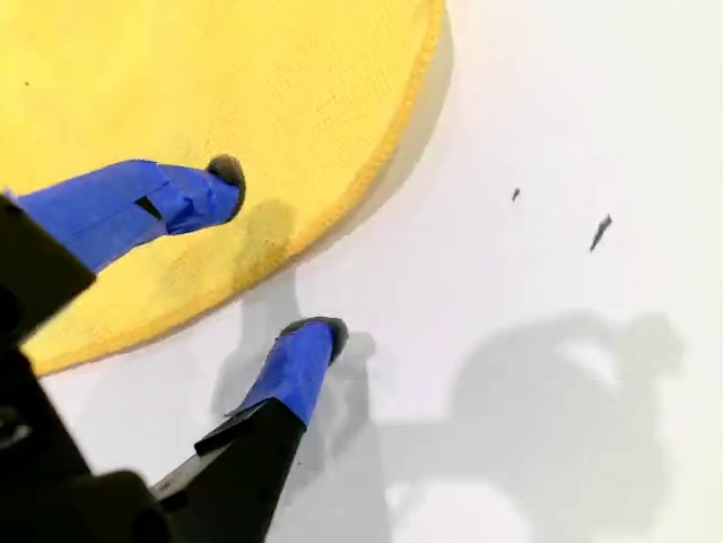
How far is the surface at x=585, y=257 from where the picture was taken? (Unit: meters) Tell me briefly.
Roughly 0.143 metres.
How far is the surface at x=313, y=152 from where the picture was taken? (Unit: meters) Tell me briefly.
Roughly 0.167 metres.
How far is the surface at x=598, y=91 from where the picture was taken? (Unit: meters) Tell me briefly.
Roughly 0.145 metres.
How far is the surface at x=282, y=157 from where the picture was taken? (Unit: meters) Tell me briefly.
Roughly 0.169 metres.
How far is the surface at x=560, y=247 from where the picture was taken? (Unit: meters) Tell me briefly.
Roughly 0.145 metres.
